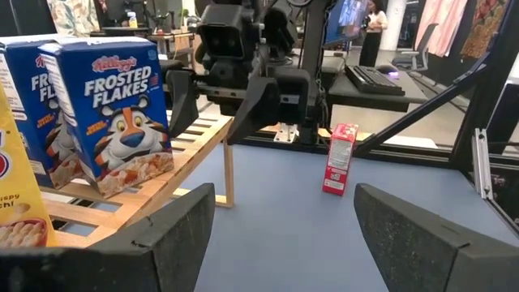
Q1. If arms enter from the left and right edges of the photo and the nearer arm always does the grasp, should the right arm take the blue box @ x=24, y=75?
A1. No

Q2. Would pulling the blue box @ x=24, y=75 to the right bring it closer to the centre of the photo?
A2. Yes

